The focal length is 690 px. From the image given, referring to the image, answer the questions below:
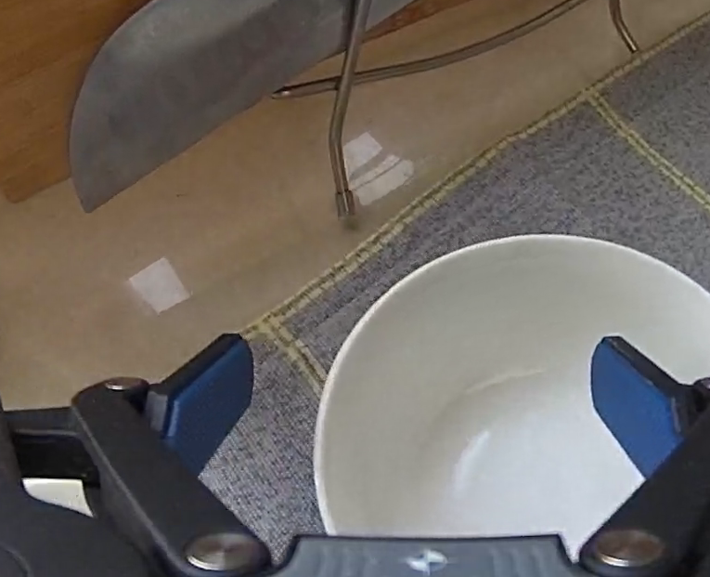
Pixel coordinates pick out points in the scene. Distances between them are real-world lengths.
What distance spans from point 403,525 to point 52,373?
131mm

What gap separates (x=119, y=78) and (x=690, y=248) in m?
0.194

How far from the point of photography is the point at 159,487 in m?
0.078

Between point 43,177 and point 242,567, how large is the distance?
16.8 cm

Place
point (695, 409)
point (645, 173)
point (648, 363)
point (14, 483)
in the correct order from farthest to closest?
point (645, 173), point (648, 363), point (695, 409), point (14, 483)

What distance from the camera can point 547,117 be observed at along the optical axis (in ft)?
0.833

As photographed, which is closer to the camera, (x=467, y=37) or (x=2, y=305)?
(x=2, y=305)

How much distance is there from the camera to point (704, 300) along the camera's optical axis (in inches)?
6.12

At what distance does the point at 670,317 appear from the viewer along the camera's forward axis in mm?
164

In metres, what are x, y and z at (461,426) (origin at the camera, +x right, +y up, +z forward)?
(0.030, -0.041, 0.199)

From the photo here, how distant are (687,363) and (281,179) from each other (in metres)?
0.159

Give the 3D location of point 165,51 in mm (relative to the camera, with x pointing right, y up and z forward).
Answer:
(-55, 66, 185)

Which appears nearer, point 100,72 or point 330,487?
point 330,487

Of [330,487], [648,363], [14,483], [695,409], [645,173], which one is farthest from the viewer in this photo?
[645,173]

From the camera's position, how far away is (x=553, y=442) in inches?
7.47

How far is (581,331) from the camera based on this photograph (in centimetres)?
18.4

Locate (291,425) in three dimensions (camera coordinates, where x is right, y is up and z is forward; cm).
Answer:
(-1.9, -4.1, 20.7)

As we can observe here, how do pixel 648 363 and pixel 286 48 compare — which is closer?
pixel 648 363

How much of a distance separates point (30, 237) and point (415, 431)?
0.173 metres

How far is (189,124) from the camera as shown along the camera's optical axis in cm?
20.3

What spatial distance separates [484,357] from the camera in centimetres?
19.4

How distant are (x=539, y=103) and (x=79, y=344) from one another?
7.77 inches

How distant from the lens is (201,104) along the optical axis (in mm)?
201
